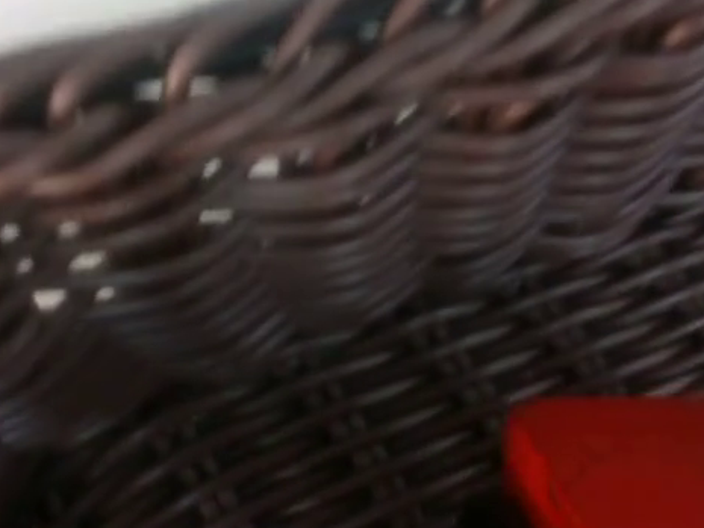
Question: is the red cube at (677, 519) behind the spot at (68, 356) depth-wise
(Y/N)
Answer: N

Question: What's the distance to the spot at (314, 342) from the camera position?
Answer: roughly 5.7 inches

Question: Between the spot at (562, 130) and the spot at (133, 43), which is nearer the lens?
Answer: the spot at (133, 43)

Question: Of the spot at (432, 274) and the spot at (376, 201), which one is farther from the camera?
Answer: the spot at (432, 274)

Question: How far is it from the spot at (314, 342) over to the red cube at (677, 519)?
Answer: roughly 2.6 inches

Question: Guess how far the spot at (486, 53) is from the lens.
Answer: roughly 4.1 inches

